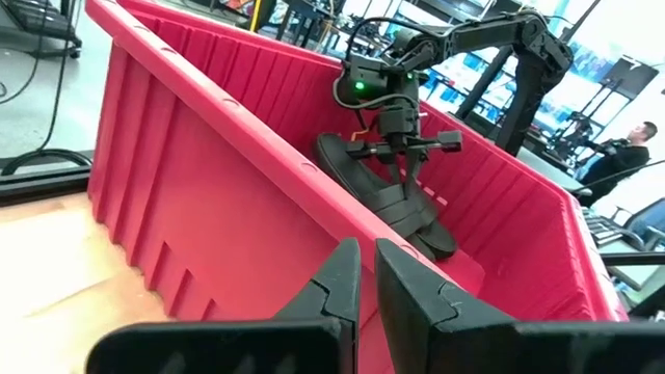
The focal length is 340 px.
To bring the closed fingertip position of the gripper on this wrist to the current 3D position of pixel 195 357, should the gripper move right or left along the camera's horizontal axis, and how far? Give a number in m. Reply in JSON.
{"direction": "left", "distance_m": 0.025}

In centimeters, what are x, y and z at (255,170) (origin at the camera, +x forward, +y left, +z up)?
(18.9, 4.5, 1.1)

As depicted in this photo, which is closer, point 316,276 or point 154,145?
point 316,276

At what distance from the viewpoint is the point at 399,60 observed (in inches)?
20.11

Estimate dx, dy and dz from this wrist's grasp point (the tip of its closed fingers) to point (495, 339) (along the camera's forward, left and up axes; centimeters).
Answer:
(-6.9, -0.9, 0.1)

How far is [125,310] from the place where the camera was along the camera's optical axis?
267 millimetres

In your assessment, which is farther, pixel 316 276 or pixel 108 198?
pixel 108 198

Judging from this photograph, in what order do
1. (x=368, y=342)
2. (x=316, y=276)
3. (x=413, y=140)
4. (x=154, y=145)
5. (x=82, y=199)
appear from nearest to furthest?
1. (x=316, y=276)
2. (x=368, y=342)
3. (x=154, y=145)
4. (x=82, y=199)
5. (x=413, y=140)

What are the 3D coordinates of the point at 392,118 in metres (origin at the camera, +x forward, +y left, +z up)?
(0.495, -0.084, 0.105)

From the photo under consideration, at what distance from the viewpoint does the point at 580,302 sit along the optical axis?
22.8 centimetres

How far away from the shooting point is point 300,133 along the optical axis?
0.58m

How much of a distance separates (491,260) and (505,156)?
0.19 m

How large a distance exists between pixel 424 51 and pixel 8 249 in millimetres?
517

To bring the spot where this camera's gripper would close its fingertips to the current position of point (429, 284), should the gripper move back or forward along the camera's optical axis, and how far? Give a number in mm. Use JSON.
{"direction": "back", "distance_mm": 37}

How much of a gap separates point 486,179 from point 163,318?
1.811 ft

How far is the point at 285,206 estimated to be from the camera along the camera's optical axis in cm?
18.2

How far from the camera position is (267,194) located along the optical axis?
0.19 m

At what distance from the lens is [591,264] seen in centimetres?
27.5

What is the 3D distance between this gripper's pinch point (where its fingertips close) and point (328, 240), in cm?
6.3

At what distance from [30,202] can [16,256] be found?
63 millimetres

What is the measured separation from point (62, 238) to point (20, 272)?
0.137ft

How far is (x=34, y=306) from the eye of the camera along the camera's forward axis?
24.1cm

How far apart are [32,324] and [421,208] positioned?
51.2cm

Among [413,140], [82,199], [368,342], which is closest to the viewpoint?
[368,342]

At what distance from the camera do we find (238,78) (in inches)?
15.81

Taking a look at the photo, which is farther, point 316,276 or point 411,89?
point 411,89

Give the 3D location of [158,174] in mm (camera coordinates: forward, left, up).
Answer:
(245, 129, 12)
